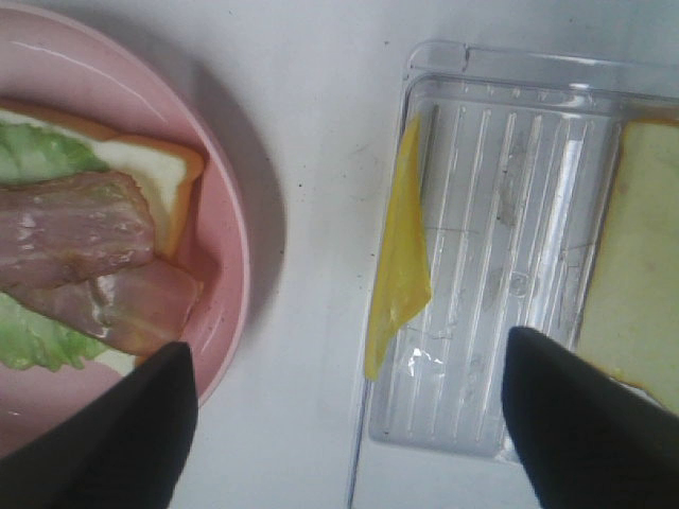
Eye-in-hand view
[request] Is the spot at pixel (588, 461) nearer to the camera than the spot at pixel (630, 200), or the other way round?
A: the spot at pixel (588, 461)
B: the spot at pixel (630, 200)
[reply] A
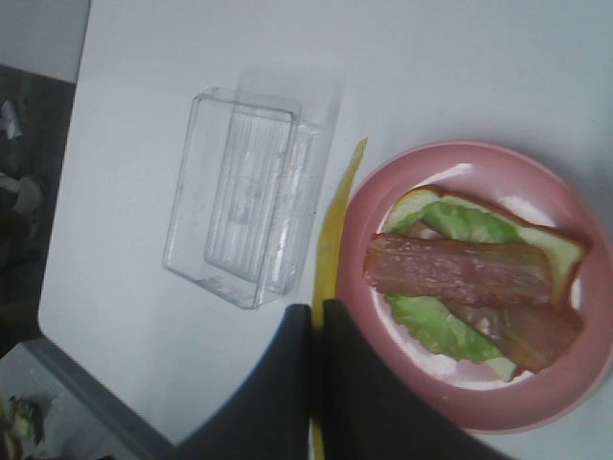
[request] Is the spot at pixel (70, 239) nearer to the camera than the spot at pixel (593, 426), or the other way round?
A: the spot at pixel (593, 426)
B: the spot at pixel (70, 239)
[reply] A
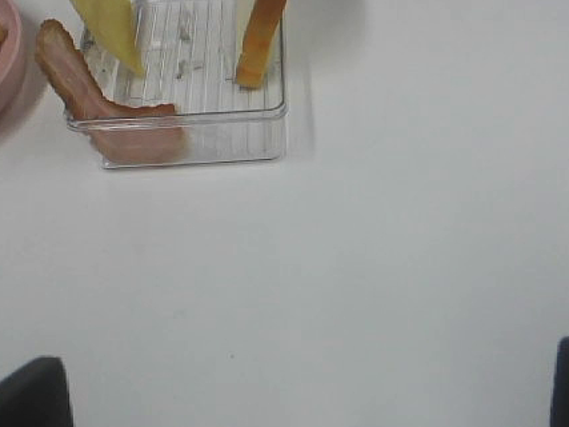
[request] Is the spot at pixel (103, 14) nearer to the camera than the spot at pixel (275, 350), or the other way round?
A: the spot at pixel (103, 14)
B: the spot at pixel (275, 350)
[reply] B
